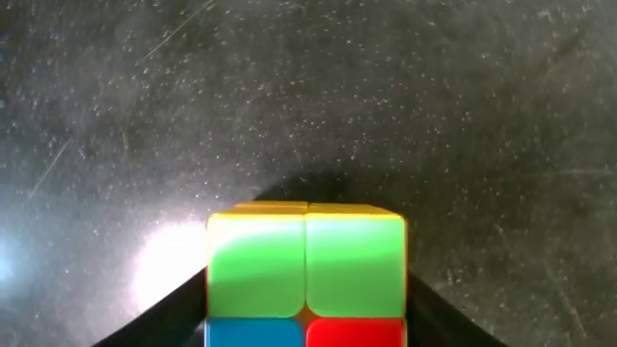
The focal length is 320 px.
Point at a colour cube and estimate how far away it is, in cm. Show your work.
Pixel: (307, 276)
Endpoints: (207, 274), (407, 274)
Size in the image = 407 - 207 = 200 px
Physical size: about 4.7 cm
Distance from the camera = focal length * physical size / size in the image = 320 * 4.7 / 200 = 7.5 cm
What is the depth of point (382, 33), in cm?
13.2
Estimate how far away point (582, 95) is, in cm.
12.9
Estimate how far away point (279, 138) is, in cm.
13.1
